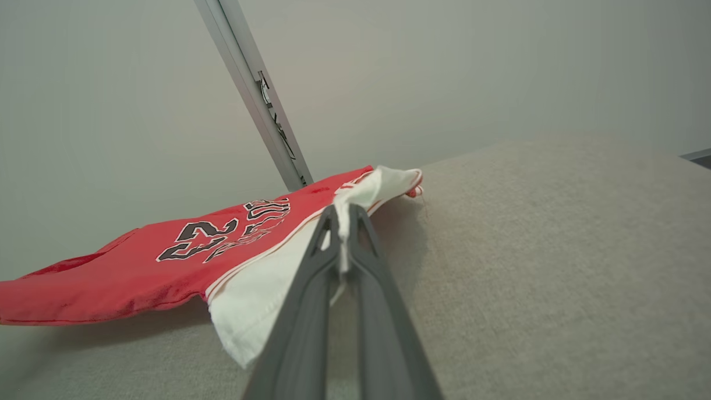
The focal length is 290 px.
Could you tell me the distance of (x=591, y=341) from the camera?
143mm

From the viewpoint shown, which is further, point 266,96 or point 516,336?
point 266,96

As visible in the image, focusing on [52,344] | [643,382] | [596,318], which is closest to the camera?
[643,382]

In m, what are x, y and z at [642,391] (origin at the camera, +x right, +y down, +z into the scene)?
(0.128, 0.086, 0.121)

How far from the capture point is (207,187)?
0.639 metres

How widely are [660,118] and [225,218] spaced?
89.1 cm

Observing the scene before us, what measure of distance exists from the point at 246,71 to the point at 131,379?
50.3cm

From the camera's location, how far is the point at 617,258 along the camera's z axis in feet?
0.581

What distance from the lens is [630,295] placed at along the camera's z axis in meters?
0.156

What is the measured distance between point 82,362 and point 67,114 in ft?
1.851

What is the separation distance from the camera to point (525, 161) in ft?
0.968

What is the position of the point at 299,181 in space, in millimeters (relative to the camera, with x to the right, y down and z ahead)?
(-129, -43, 656)

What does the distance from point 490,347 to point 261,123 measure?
553mm

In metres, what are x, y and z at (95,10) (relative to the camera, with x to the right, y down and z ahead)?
(-0.448, -0.327, 0.451)

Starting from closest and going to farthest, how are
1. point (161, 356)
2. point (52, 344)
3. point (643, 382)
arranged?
point (643, 382), point (161, 356), point (52, 344)

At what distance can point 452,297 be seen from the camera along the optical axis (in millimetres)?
184

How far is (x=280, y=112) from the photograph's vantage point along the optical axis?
56.7cm

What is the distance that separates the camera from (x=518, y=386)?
136 millimetres

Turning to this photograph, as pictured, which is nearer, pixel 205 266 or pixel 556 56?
pixel 205 266

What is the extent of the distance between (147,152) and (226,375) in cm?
58.8

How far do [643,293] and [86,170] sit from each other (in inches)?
34.99

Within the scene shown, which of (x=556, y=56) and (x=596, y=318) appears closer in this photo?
(x=596, y=318)

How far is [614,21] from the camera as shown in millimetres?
504
